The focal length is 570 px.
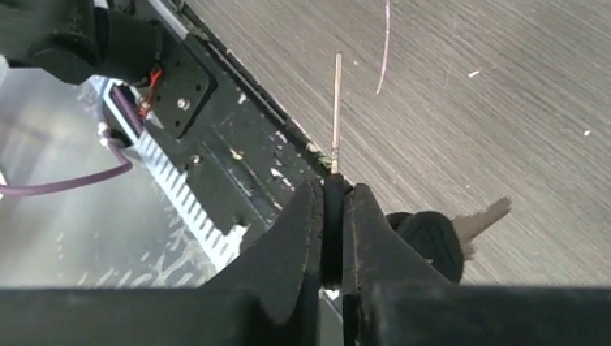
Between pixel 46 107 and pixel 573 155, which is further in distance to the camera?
pixel 46 107

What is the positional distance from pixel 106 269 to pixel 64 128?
7.17 inches

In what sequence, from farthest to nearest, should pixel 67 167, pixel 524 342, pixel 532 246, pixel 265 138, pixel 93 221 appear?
pixel 67 167 → pixel 93 221 → pixel 265 138 → pixel 532 246 → pixel 524 342

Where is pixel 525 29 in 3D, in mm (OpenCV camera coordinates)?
(134, -88, 328)

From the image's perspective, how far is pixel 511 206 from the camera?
33.1cm

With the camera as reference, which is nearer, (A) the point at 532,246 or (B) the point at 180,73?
(A) the point at 532,246

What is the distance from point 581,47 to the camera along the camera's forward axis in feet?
1.009

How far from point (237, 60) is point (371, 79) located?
144mm

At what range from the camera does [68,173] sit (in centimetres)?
64.5

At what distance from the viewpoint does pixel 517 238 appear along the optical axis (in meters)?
0.328

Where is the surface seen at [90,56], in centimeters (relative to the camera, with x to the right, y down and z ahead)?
(-18.2, -10.0, 48.4)

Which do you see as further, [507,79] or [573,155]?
[507,79]

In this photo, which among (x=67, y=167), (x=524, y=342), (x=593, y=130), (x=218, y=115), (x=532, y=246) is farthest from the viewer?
(x=67, y=167)

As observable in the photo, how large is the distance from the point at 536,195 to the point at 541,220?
14mm

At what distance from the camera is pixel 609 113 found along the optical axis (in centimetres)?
29.7

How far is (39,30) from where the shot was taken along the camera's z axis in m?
0.213

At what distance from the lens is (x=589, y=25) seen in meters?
0.305

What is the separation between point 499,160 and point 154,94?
1.118 feet

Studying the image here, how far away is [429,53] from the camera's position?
0.370 meters

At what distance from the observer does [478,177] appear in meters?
0.345

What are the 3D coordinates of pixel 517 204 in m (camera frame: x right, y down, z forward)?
(0.126, 0.019, 0.329)

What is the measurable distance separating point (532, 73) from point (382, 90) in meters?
0.106

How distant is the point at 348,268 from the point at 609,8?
0.942ft
